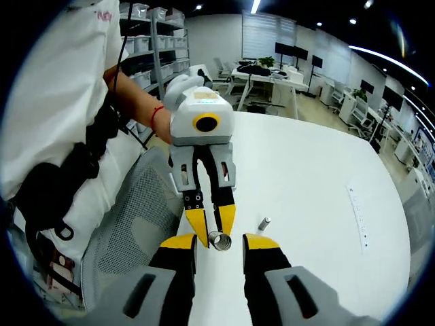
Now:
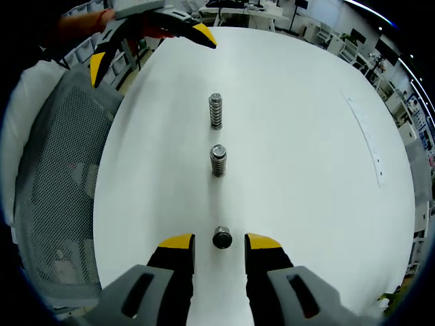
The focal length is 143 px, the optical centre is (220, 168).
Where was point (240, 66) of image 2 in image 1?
[277, 175]
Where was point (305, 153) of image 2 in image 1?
[308, 243]
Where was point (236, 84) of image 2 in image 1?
[273, 195]
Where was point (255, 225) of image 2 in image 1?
hidden
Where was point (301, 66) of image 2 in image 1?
[318, 167]
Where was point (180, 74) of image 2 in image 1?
[235, 178]
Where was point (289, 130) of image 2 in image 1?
[302, 229]
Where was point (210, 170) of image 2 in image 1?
hidden
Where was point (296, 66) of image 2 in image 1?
[315, 167]
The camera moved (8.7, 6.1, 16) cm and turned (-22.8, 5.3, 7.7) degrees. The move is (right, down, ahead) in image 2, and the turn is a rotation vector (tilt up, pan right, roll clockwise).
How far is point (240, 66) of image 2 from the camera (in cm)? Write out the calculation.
In image 1: (277, 175)
Lens distortion: too large to triangulate
Depth ≈ 26.9 cm
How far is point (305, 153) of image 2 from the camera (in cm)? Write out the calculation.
In image 1: (308, 243)
Lens distortion: too large to triangulate
Depth ≈ 19.2 cm
